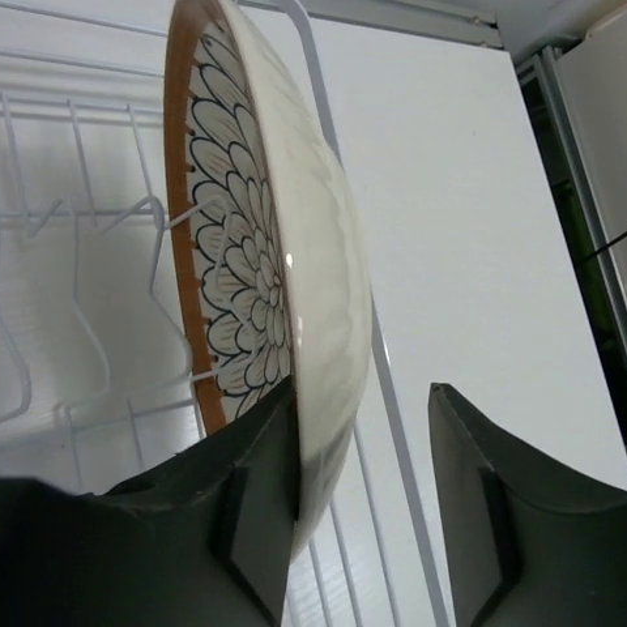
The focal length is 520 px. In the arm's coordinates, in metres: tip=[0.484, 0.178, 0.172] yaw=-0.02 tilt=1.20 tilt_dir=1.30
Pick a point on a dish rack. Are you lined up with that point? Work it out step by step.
Dish rack: at (60, 222)
Where the gripper would land if lowered straight down: (194, 429)
Gap right in the picture ≈ -0.083 m
Gap up in the picture ≈ 0.108 m
Picture right, in the arm's axes = (cos(yaw), sin(yaw)) = (cos(-0.02), sin(-0.02)) = (1.000, -0.020)
Picture up, in the arm's axes = (-sin(yaw), cos(yaw)) = (0.020, 1.000)
Move = gap right · picture right + gap up · picture up = -0.083 · (1.000, -0.020) + 0.108 · (0.020, 1.000) = (-0.081, 0.110) m
Goal = tip + move = (0.484, 0.178) + (-0.081, 0.110) = (0.403, 0.288) m
Distance to move = √((-0.081)² + 0.110²) = 0.137 m
Lined up (within 0.02 m)? 0.137 ≥ 0.02, so no
